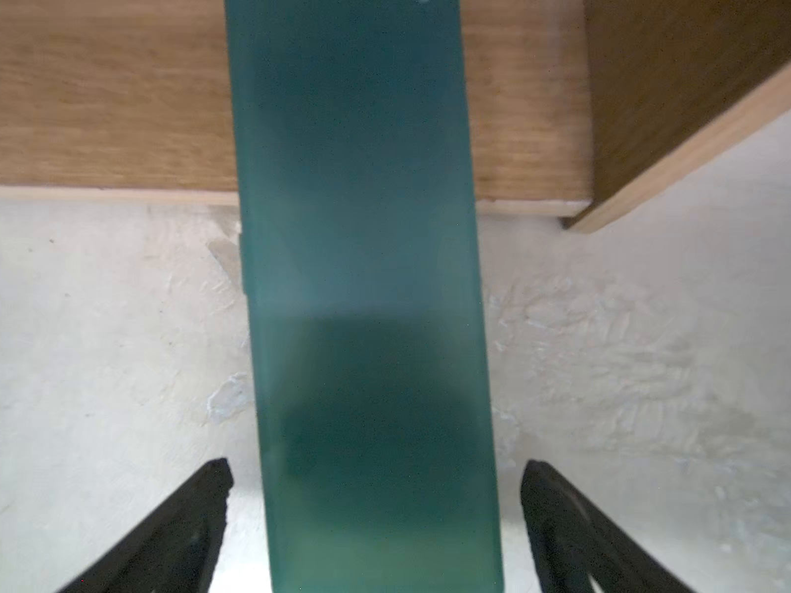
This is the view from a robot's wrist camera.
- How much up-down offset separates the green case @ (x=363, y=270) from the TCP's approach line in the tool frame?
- up: 5.2 cm
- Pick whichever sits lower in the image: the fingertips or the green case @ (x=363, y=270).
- the fingertips
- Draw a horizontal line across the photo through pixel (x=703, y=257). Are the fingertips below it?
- yes
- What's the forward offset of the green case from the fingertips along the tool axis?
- around 2.4 cm
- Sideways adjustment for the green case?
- left: 0.4 cm
